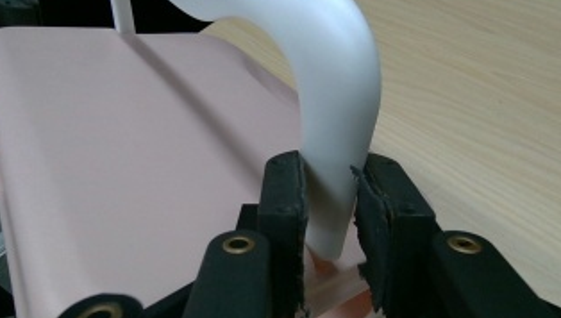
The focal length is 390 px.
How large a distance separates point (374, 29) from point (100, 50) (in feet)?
1.171

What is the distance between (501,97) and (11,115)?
0.394 metres

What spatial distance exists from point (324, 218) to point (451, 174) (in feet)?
0.892

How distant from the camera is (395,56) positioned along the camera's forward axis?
447 mm

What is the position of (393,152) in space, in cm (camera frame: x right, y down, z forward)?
(10.9, -0.6, 36.9)

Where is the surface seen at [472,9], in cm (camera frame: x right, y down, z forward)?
(23.3, -18.1, 45.9)

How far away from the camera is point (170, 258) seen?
0.343ft

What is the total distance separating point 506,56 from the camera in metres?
0.403

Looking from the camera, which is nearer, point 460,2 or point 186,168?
point 186,168

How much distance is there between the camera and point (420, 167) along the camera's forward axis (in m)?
0.352

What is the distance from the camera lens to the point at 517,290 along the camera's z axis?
0.059 meters

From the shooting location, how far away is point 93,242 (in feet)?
0.363

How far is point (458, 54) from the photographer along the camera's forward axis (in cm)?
42.2

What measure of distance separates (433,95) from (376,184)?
0.346 meters

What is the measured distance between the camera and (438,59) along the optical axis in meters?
0.425

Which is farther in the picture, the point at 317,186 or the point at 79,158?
the point at 79,158

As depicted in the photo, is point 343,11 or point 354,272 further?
point 354,272
